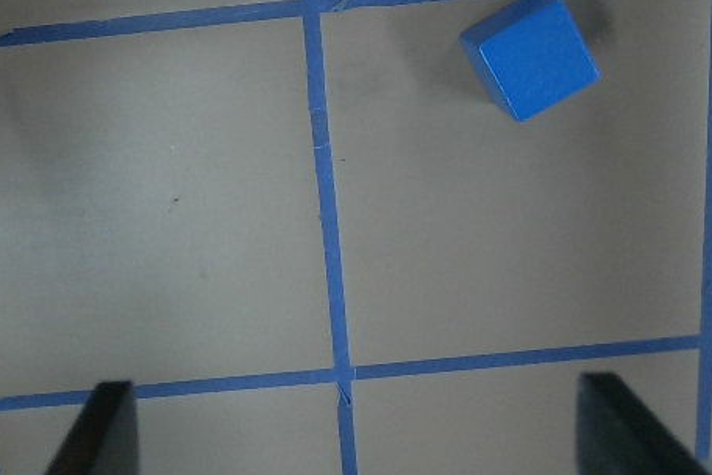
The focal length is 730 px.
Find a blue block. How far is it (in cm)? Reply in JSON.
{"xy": [530, 53], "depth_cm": 37.6}
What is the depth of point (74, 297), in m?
0.464
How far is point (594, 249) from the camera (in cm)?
45.5
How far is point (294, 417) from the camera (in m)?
0.482
